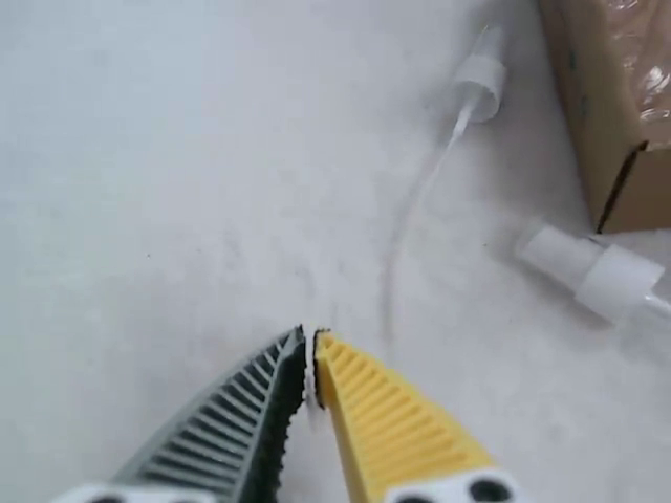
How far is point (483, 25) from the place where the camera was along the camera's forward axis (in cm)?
22.4

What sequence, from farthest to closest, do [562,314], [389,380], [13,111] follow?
1. [13,111]
2. [562,314]
3. [389,380]

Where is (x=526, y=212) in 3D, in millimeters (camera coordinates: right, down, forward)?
(71, -15, 179)

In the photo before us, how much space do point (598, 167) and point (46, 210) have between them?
26.3 cm

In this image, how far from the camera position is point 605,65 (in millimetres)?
142

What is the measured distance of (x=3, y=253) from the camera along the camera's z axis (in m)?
0.25

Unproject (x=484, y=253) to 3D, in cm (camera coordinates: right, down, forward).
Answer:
(5.5, 0.0, 17.7)

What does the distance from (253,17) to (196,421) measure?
0.25m

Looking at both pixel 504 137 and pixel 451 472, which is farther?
pixel 504 137

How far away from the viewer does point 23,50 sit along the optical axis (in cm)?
33.5

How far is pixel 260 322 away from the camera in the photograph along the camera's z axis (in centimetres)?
19.2

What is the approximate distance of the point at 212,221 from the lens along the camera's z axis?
0.724ft

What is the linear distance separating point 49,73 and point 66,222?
0.425 ft

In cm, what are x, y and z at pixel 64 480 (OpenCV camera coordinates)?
(-10.9, 9.0, 18.8)

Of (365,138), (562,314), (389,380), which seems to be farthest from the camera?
(365,138)

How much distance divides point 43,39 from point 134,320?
0.818 ft

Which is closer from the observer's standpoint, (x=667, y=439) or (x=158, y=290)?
(x=667, y=439)

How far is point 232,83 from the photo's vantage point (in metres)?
0.26

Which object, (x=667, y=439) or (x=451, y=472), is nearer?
(x=451, y=472)

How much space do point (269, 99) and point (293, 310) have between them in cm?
11.7

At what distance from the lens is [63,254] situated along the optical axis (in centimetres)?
24.0

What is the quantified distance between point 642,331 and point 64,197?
10.73 inches

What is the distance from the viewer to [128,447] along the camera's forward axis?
186 mm
